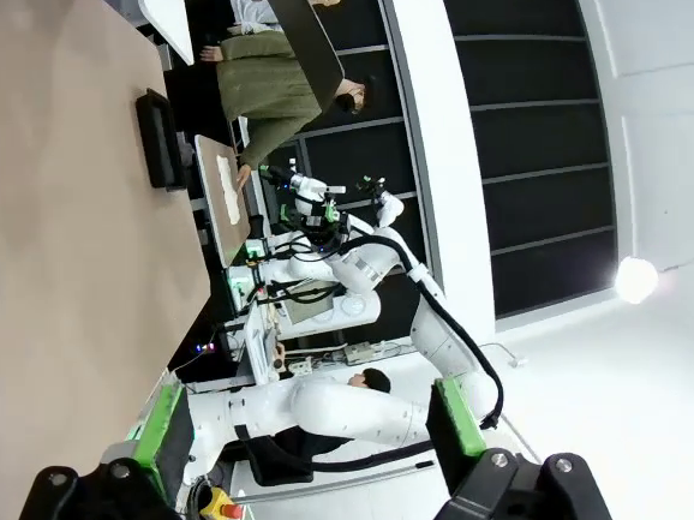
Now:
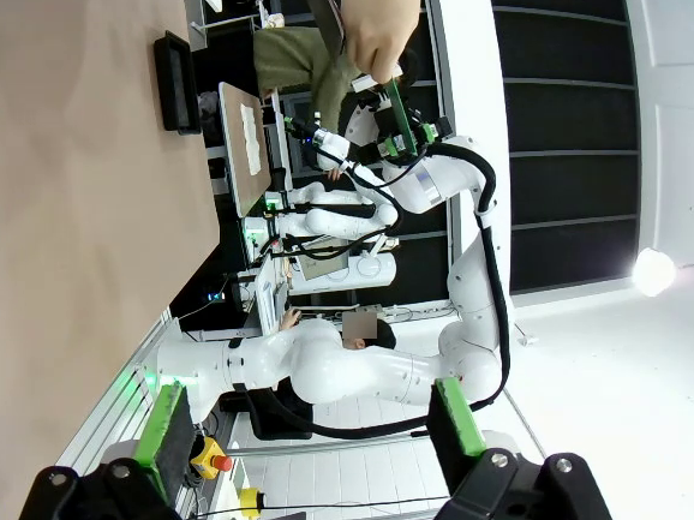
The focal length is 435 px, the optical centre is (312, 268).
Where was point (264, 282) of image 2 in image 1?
[253, 330]
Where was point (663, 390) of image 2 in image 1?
[659, 393]
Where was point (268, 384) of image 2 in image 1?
[268, 429]
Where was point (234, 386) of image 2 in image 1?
[237, 429]
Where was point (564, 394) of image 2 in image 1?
[561, 410]
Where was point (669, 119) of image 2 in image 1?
[636, 127]
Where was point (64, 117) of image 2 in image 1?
[61, 179]
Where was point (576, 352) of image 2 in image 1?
[568, 368]
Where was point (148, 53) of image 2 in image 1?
[131, 111]
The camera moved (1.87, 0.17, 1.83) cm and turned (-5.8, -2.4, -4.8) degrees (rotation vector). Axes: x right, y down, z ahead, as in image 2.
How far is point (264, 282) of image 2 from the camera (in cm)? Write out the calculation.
Same point in image 1: (253, 330)
Lens distortion: small
Without the rotation = (253, 330) rotated by (5.8, 2.4, 4.8) degrees = (269, 281)
Disparity in x = 269 − 264 = 5 px, too small to triangulate
Depth ≈ 219.0 cm
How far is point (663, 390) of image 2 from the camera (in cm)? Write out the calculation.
Same point in image 1: (659, 393)
Lens distortion: too large to triangulate
Depth ≈ 307.1 cm
